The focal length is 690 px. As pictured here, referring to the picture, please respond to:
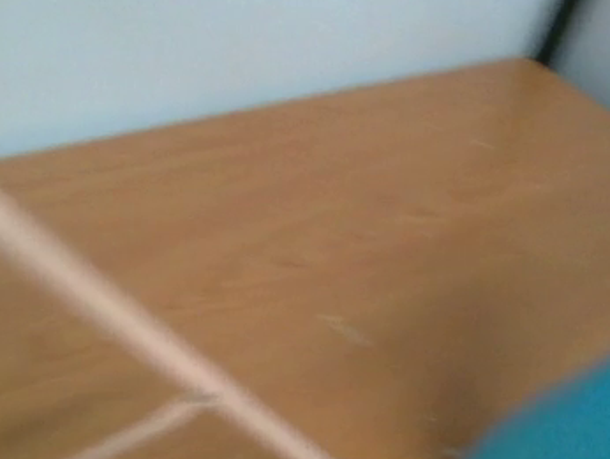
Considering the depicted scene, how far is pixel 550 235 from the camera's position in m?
0.61

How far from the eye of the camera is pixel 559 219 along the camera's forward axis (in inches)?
24.77

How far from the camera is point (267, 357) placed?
0.45m

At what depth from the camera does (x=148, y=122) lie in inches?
24.78

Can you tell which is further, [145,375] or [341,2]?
[341,2]

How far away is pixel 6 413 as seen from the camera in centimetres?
37.8

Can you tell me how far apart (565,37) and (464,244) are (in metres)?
0.45

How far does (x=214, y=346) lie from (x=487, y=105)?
18.24 inches

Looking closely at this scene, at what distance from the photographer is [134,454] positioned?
37.4 centimetres

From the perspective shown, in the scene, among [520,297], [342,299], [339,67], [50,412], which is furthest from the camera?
[339,67]

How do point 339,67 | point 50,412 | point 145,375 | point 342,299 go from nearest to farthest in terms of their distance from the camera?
1. point 50,412
2. point 145,375
3. point 342,299
4. point 339,67

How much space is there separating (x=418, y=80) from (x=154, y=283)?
0.43 metres

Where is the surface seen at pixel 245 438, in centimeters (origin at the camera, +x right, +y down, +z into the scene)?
(-3.5, 12.3, 39.6)

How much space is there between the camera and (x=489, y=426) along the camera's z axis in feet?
1.44

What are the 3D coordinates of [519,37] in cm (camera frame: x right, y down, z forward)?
(26.2, -23.3, 88.5)

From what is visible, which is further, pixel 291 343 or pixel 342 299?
pixel 342 299

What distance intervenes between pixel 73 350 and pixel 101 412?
5.0cm

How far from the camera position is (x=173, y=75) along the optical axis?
61.3 cm

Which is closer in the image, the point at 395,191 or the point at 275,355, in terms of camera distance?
the point at 275,355

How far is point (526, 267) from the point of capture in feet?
1.86

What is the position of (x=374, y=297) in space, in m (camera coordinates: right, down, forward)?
(0.051, 0.050, 0.509)

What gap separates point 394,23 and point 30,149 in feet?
1.27

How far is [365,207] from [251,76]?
0.18m
